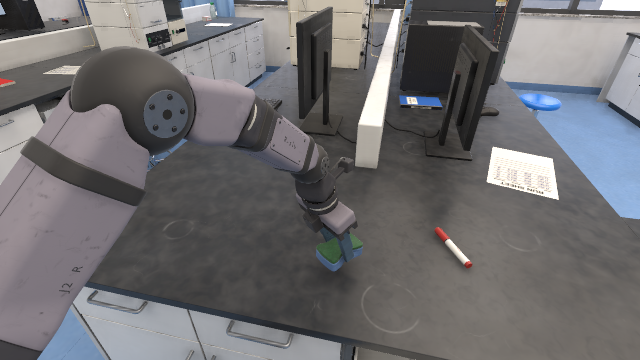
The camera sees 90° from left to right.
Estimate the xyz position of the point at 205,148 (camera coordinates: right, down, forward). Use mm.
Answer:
(-457, -126, 1291)

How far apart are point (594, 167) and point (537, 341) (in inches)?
115.32

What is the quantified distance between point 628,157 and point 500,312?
334.1 centimetres

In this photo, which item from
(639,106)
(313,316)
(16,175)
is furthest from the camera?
(639,106)

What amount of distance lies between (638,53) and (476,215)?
4255 mm

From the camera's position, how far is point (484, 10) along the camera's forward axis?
180.7 centimetres

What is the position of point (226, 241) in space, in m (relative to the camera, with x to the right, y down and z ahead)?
(-0.247, 0.163, 0.856)

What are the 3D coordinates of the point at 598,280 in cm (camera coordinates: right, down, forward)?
(65.1, 23.5, 75.6)

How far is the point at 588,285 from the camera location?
0.744 metres

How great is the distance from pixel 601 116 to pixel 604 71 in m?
0.954

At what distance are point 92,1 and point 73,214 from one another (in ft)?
10.109

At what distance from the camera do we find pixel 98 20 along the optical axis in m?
2.559

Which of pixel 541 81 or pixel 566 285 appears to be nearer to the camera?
pixel 566 285

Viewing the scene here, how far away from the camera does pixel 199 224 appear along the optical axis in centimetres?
91.1

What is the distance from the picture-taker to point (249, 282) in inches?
29.33

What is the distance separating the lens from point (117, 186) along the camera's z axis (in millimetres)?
251

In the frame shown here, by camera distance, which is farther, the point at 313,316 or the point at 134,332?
the point at 134,332

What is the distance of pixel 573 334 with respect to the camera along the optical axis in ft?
2.112

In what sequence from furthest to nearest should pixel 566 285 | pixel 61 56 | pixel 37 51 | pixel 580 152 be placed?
pixel 580 152 → pixel 61 56 → pixel 37 51 → pixel 566 285

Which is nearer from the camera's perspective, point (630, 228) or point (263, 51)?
point (630, 228)

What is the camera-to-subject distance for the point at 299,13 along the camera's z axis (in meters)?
2.158

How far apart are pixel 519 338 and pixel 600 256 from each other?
1.263 feet

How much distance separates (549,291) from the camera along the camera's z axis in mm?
729
